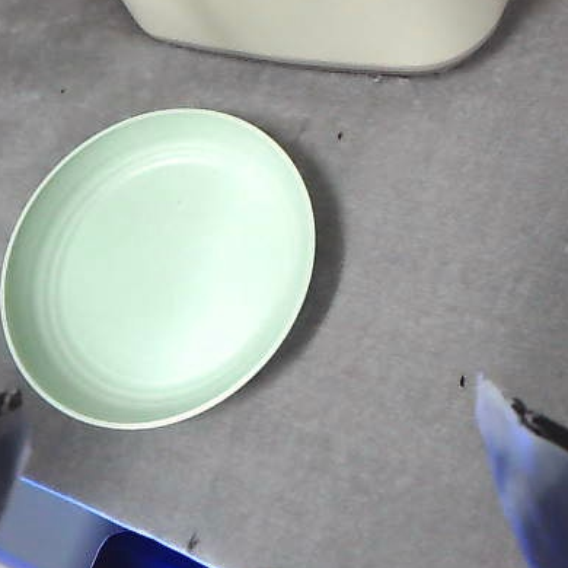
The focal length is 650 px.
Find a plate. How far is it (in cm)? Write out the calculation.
Pixel: (158, 267)
Opposite edges: (54, 405), (259, 132)
Size in the image = √((259 − 54)² + (405 − 132)²) = 341 px
Real size ≈ 19.6 cm
Distance from the camera = focal length × real size / size in the image = 650 × 19.6 / 341 = 37.4 cm
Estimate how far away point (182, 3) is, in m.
0.391
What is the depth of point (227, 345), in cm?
36.8
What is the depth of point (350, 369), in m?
0.351
